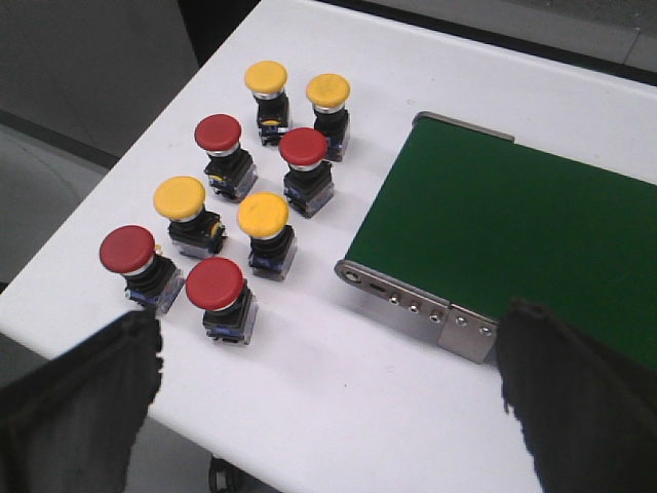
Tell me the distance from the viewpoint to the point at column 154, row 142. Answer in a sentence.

In camera coordinates, the point at column 154, row 142 has a depth of 50.6 cm.

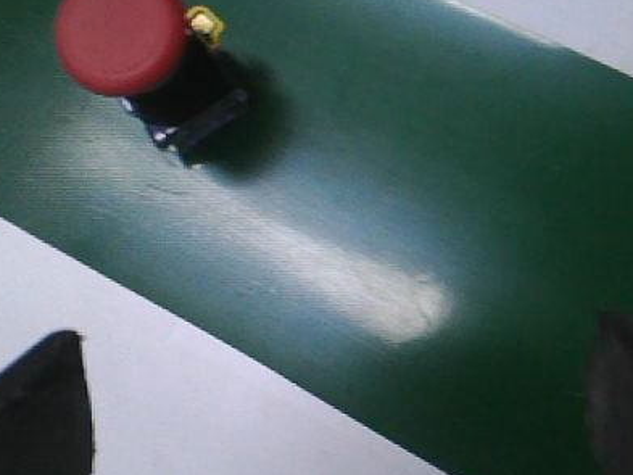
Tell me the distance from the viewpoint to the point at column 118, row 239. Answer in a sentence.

In camera coordinates, the point at column 118, row 239 has a depth of 28.2 cm.

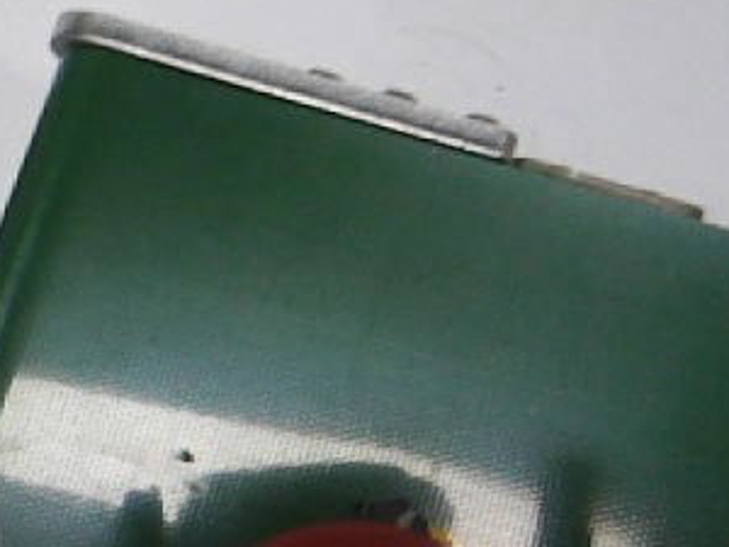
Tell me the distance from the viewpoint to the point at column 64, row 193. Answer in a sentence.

In camera coordinates, the point at column 64, row 193 has a depth of 19.3 cm.

